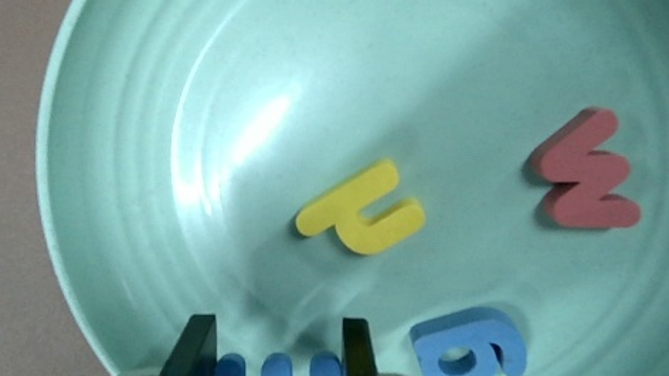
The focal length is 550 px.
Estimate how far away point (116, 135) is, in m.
0.166
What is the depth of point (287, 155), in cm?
17.0
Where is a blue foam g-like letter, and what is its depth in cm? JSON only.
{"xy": [482, 331], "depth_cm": 17.0}
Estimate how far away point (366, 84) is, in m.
0.164
